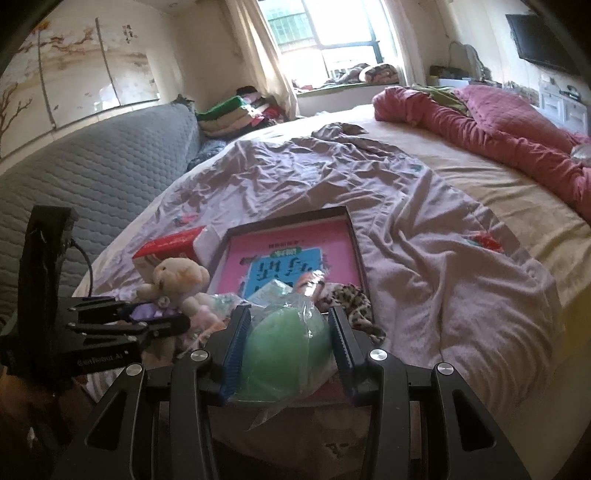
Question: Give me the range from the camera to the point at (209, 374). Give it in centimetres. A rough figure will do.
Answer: 7

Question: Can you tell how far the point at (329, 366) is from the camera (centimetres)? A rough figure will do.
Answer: 10

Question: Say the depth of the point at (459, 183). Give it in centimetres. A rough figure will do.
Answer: 39

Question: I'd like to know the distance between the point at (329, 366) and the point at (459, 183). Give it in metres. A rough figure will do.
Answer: 0.51

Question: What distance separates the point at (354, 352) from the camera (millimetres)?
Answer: 77

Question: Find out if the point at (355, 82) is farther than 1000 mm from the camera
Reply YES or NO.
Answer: YES

